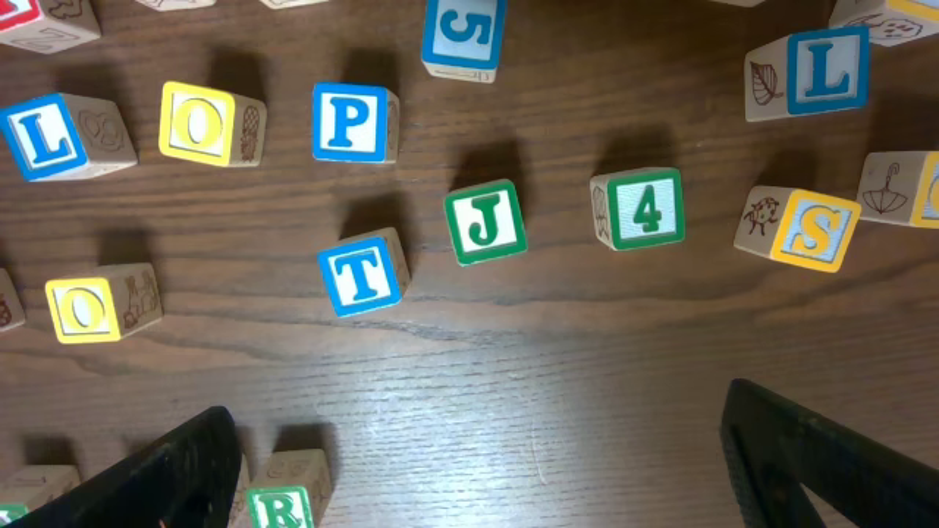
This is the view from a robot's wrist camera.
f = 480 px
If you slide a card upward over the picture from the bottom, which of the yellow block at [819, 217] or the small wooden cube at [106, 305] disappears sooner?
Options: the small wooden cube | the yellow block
the small wooden cube
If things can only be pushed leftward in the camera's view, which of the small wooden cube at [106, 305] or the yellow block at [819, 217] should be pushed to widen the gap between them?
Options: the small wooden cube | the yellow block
the small wooden cube
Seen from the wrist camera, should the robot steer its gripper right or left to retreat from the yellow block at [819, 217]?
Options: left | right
left
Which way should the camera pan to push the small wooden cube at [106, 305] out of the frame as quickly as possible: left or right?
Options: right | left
right
